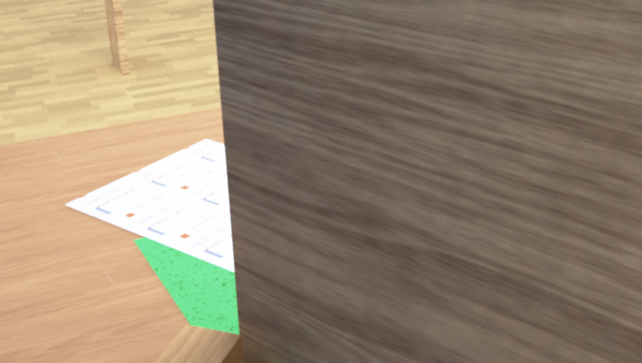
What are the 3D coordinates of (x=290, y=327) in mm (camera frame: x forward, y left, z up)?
(643, 21, -101)

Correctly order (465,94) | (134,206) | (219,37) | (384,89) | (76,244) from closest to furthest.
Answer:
1. (465,94)
2. (384,89)
3. (219,37)
4. (76,244)
5. (134,206)

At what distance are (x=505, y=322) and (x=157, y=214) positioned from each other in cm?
51.4

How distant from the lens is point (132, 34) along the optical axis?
13.615ft

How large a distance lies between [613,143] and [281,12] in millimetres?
215

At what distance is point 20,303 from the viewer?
79.8 centimetres

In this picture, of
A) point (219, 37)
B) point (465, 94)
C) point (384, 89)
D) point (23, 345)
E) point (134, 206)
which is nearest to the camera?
point (465, 94)

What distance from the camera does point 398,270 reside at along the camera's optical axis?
21.53 inches

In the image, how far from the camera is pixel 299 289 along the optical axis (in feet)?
2.037

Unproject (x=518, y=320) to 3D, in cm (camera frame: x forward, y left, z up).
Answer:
(49.4, -10.5, -7.4)

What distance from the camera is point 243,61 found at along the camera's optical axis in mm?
583

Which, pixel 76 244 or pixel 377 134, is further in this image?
pixel 76 244

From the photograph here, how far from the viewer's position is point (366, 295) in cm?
57.5

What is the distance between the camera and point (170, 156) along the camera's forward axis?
1070 mm

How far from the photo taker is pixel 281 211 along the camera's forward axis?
1.990 ft

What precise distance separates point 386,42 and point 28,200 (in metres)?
0.601

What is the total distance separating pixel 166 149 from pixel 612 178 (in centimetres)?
73.8

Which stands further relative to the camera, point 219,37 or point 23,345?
point 23,345

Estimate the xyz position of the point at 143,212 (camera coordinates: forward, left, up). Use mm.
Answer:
(944, 180, -32)

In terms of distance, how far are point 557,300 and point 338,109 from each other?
0.163 meters

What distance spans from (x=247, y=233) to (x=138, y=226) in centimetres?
30.5

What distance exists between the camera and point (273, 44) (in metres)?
0.558

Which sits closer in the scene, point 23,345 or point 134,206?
point 23,345
